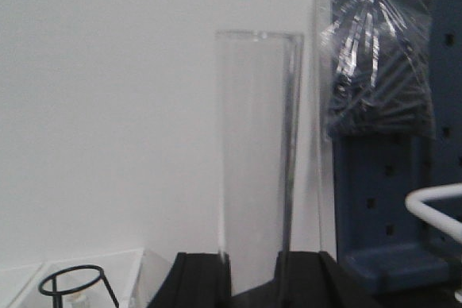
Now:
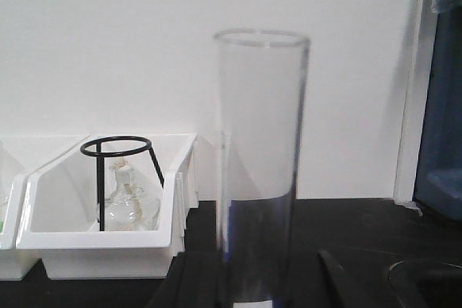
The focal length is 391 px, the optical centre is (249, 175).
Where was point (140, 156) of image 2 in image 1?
[95, 286]
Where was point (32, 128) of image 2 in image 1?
out of view
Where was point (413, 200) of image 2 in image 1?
hidden
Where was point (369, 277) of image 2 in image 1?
out of view
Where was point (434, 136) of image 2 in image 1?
[345, 225]
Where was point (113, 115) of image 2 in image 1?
[64, 241]
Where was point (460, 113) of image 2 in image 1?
[361, 205]
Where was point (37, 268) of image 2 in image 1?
out of view
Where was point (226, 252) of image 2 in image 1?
on the gripper
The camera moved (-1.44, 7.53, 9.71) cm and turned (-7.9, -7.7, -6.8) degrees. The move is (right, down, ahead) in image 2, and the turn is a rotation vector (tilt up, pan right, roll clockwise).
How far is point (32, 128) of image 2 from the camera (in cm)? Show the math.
Same point in image 1: out of view, so can't triangulate
Estimated depth: about 59.3 cm
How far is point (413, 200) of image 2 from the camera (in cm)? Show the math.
Same point in image 1: hidden, so can't triangulate
Estimated depth: about 61.3 cm
